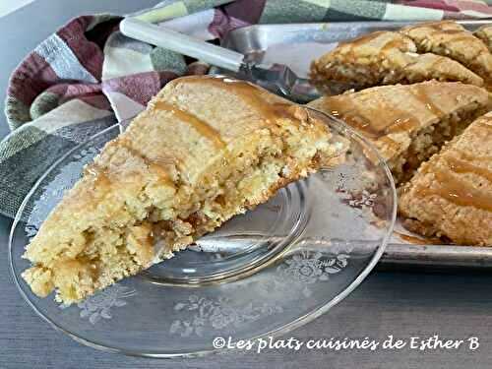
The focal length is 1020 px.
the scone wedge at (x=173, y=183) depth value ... 420 mm
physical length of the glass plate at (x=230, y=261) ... 148 mm
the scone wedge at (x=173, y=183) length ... 136 mm
